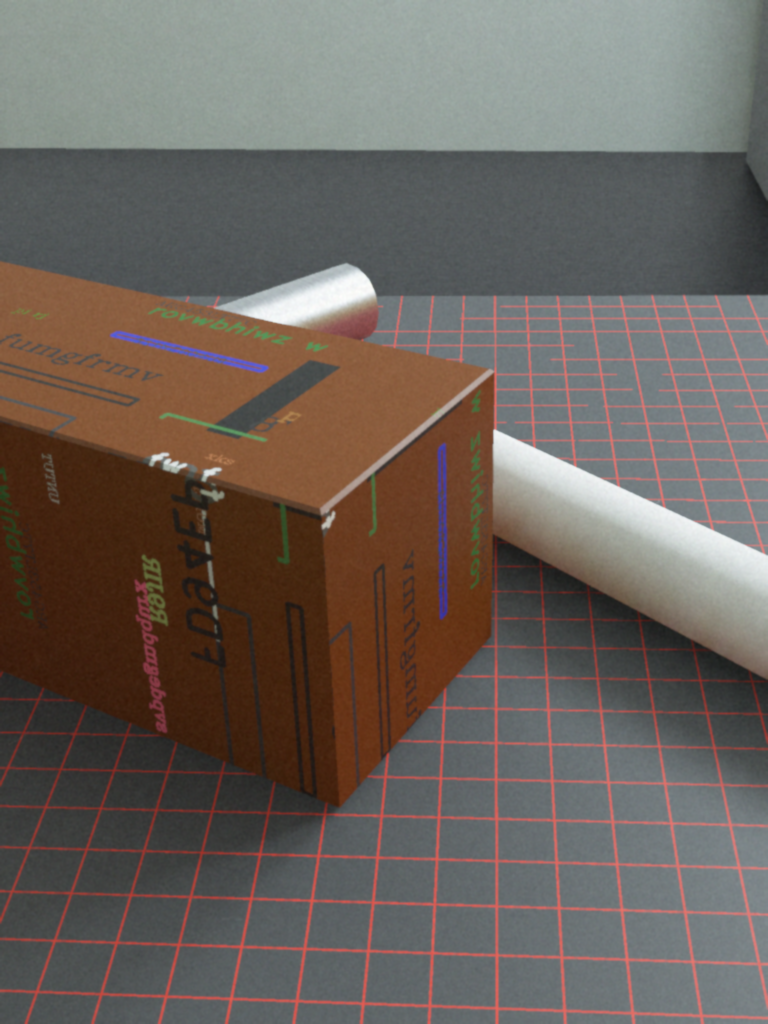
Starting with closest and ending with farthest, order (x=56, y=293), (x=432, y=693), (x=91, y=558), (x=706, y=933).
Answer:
(x=706, y=933) < (x=91, y=558) < (x=432, y=693) < (x=56, y=293)

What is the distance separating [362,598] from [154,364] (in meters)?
0.07

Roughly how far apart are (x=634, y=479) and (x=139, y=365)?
158 mm

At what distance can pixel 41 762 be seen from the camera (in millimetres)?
296

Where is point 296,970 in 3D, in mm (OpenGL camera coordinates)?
(-16, -82, -246)

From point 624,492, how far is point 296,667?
0.11 meters

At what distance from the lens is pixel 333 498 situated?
0.813 ft

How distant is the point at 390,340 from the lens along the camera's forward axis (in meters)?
0.48

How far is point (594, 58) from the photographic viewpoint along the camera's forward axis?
10.256ft

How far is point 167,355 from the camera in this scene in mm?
303

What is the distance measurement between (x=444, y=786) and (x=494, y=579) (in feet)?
0.26

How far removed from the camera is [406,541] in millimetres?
276

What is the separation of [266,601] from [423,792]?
0.06 m

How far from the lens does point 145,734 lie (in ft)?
0.99

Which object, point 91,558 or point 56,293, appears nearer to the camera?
point 91,558

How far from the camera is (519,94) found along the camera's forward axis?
3.19 metres

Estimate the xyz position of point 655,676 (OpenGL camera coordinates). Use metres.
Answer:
(0.062, -0.038, -0.315)

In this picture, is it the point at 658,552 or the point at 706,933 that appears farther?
the point at 658,552

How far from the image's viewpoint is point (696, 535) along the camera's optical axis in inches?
12.55

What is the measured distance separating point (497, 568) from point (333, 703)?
0.10m

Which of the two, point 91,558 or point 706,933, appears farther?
point 91,558

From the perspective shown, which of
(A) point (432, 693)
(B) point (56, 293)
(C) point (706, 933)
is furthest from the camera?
(B) point (56, 293)

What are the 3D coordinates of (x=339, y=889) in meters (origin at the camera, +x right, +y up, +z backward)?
(-0.008, -0.072, -0.262)
